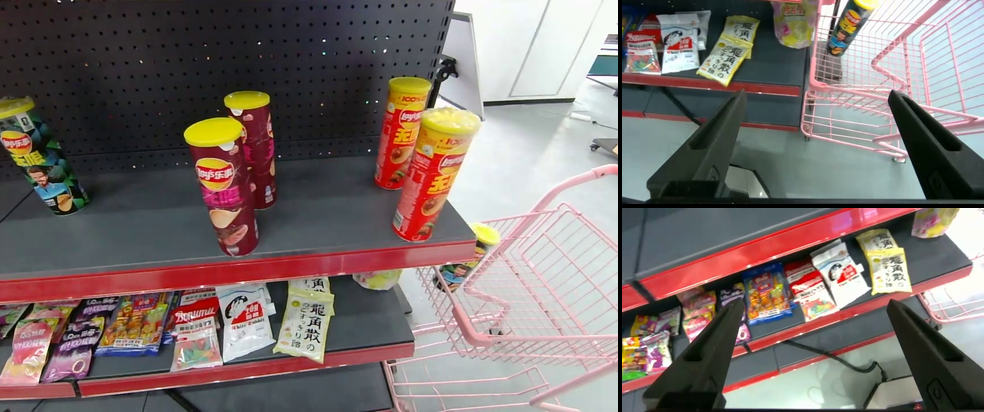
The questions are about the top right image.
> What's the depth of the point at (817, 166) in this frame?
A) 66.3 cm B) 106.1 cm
B)
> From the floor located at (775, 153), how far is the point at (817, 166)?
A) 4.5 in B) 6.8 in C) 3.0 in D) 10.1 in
D)
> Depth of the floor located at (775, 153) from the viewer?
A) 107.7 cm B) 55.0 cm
A)
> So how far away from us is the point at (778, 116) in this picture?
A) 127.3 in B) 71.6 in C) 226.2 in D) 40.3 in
D)
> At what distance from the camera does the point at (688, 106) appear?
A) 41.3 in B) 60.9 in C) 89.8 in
A)
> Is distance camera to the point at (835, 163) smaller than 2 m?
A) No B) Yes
B)
